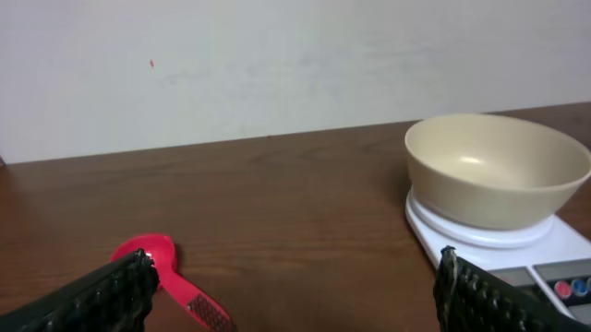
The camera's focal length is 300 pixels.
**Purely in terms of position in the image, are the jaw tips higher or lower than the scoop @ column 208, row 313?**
In the image, the jaw tips appear higher than the scoop @ column 208, row 313.

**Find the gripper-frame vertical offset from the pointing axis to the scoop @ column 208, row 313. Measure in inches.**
For the arm to point straight at the scoop @ column 208, row 313, its up/down shift in the tool frame is 6.4 in down.

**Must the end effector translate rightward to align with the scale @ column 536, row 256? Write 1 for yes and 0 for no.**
1

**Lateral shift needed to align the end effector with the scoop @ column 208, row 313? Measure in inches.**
Best guess: 3.1 in to the left.

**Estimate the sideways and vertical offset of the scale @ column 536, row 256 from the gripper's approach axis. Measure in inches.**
The gripper should go 8.9 in to the right and 5.0 in down.

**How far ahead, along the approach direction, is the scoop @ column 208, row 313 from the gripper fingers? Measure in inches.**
4.3 in from the fingertips.

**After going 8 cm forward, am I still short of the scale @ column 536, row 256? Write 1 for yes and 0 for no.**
1

